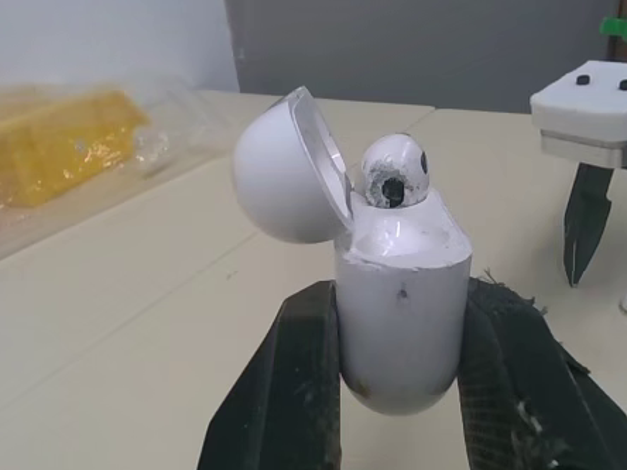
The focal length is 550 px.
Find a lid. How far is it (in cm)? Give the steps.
Position in the image: (291, 185)
Edge pixels: (261, 116), (318, 241)
Span in the image = sqrt((318 - 261)^2 + (241 - 116)^2) = 137 px
Actual span ≈ 2.0 cm
Distance = focal length * actual span / span in the image = 550 * 2.0 / 137 = 8.0 cm
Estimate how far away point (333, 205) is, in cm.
7.7
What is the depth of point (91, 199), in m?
0.49
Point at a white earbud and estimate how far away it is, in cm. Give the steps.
Position in the image: (396, 164)
Edge pixels: (395, 134), (395, 206)
Span in the image = 206 - 134 = 72 px
Actual span ≈ 1.1 cm
Distance = focal length * actual span / span in the image = 550 * 1.1 / 72 = 8.4 cm
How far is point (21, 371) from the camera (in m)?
0.29
